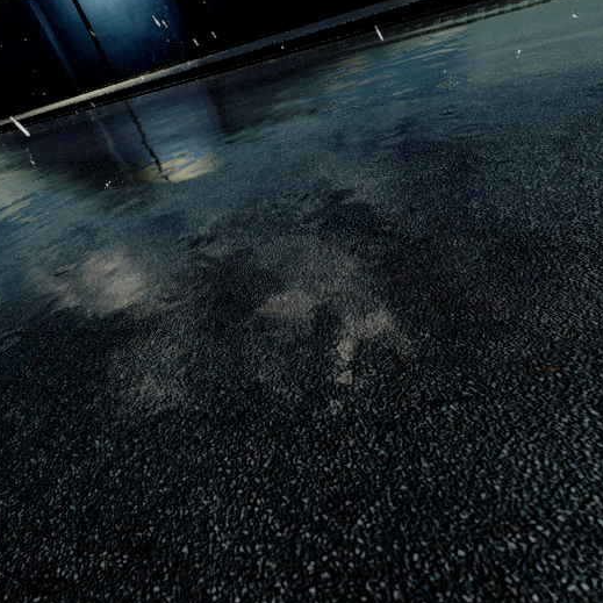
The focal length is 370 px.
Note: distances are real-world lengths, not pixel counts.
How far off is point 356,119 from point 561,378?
285 centimetres

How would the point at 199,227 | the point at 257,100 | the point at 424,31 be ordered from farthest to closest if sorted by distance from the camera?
1. the point at 424,31
2. the point at 257,100
3. the point at 199,227

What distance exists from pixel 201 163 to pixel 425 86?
215cm

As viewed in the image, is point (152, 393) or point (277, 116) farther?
point (277, 116)

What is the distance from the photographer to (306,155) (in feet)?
9.02

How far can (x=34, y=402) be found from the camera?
1.35 m

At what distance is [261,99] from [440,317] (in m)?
5.07

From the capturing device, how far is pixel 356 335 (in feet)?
3.90

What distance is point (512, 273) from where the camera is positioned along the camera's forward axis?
1.22m

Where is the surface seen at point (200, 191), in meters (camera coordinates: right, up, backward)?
(-0.75, 0.82, -2.74)

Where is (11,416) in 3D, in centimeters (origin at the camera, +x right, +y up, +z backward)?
(-103, -41, -132)

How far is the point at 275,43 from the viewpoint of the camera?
973 centimetres

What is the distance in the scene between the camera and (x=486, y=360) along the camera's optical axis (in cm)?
99

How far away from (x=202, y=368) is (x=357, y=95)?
11.8ft

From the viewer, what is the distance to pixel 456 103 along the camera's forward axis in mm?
2760

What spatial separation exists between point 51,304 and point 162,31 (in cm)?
2422

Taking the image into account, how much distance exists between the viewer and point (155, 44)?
2076 cm

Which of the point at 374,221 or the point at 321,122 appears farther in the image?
the point at 321,122

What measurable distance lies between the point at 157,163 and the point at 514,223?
3.51 meters

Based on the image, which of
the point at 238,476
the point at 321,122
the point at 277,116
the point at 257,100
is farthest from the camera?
the point at 257,100

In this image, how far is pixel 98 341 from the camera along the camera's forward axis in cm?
155

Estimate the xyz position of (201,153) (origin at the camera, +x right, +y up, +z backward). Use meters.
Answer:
(-0.98, 1.45, -3.64)

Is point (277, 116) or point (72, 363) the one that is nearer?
point (72, 363)
